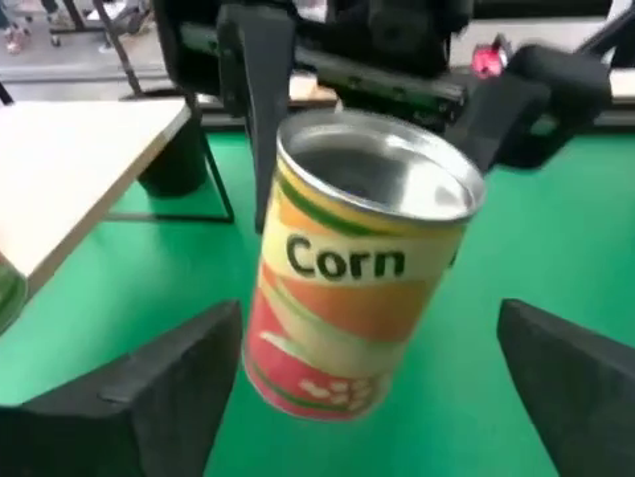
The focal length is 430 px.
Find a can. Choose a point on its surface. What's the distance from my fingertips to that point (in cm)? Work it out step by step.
Where the fingertips would meet: pixel (372, 317), depth ≈ 11.0 cm
Can: pixel (377, 190), depth ≈ 11.5 cm
Forward = object depth - fingertip depth = 11.5 - 11.0 = 0.5 cm
Right of the fingertips ≈ 0.2 cm
Down from the fingertips ≈ -3.3 cm
Straight-line distance = sqrt(forward^2 + right^2 + down^2) = sqrt(0.5^2 + 0.2^2 + (-3.3)^2) = 3.3 cm
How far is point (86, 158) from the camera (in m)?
0.322
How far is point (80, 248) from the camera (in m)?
0.474
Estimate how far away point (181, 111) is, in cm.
36.7
